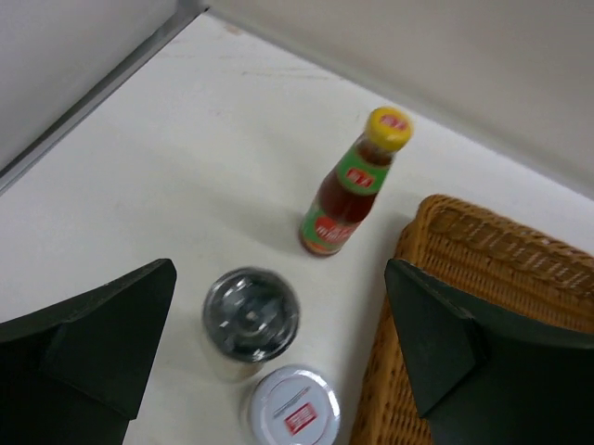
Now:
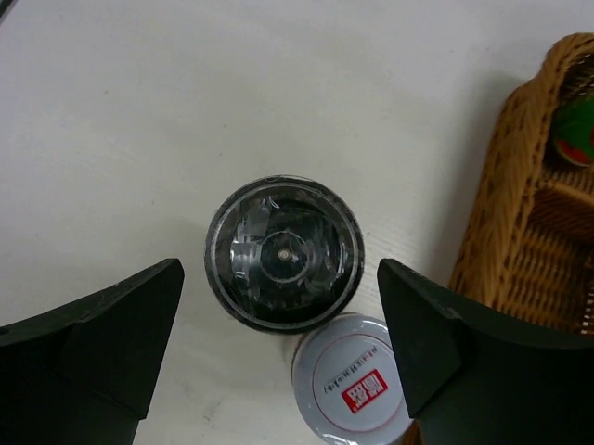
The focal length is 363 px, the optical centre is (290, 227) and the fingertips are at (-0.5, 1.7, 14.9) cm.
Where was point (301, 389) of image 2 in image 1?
[255, 416]
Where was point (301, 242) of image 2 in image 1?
[261, 308]
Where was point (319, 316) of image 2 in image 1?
[270, 353]
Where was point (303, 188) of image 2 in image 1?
[264, 276]
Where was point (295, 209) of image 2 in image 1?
[259, 287]
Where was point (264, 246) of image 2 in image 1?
[240, 308]
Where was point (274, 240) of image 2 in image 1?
[245, 306]
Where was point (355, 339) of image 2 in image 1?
[295, 380]
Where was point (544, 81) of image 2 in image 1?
[418, 221]
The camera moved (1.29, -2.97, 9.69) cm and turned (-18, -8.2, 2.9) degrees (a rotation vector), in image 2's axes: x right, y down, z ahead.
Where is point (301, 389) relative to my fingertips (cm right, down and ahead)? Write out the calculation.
Match in image 1: (255, 416)
Lens distortion: small
Corrected for the turn = (255, 416) rotated by (18, 8.2, -2.9) degrees = (314, 288)
Parallax in y = 288 − 389 = -101 px
Pixels from centre = 288 − 227 = 61 px
Depth = (focal length × move down − pixels from centre × move ahead) ÷ parallax = (363 × (-2.97) − 61 × 9.69) ÷ (-101) = (-1078.11 − 591.09) ÷ (-101) = -1669.2 ÷ (-101) = 16.5 cm
Right of the camera = (x − centre x) × depth ÷ focal length = (301 − 290) × 16.5 ÷ 363 = 0.5 cm
Down from the camera = (y − centre y) × depth ÷ focal length = (389 − 227) × 16.5 ÷ 363 = 7.4 cm
From the fingertips = (right, down, depth) − fingertips = (0.5, 7.4, 16.5) − (-0.5, 1.7, 14.9) = (1.0, 5.7, 1.6) cm
Would the fingertips close on that exact spot? no
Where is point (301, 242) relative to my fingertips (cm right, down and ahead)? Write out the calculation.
Match in image 1: (261, 308)
Lens distortion: small
Corrected for the turn = (261, 308) rotated by (18, 8.2, -2.9) degrees = (315, 192)
Parallax in y = 192 − 242 = -50 px
Pixels from centre = 192 − 227 = -35 px
Depth = (focal length × move down − pixels from centre × move ahead) ÷ parallax = (363 × (-2.97) − (-35) × 9.69) ÷ (-50) = (-1078.11 − (-339.15)) ÷ (-50) = -738.96 ÷ (-50) = 14.8 cm
Right of the camera = (x − centre x) × depth ÷ focal length = (301 − 290) × 14.8 ÷ 363 = 0.4 cm
Down from the camera = (y − centre y) × depth ÷ focal length = (242 − 227) × 14.8 ÷ 363 = 0.6 cm
From the fingertips = (right, down, depth) − fingertips = (0.4, 0.6, 14.8) − (-0.5, 1.7, 14.9) = (0.9, -1.1, -0.1) cm
Would the fingertips close on that exact spot? maybe
